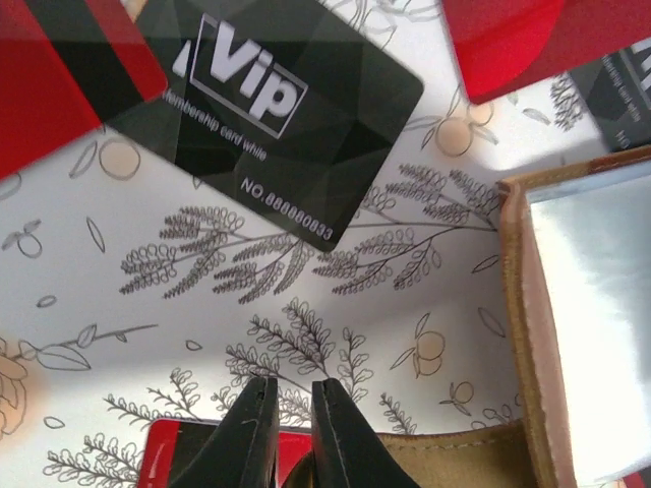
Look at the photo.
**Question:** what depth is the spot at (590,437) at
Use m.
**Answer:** about 0.142 m

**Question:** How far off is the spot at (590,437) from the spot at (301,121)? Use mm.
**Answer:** about 130 mm

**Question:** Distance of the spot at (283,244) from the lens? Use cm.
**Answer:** about 11.4 cm

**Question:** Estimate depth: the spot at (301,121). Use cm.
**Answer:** about 11.2 cm

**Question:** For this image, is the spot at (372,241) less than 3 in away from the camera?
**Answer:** no

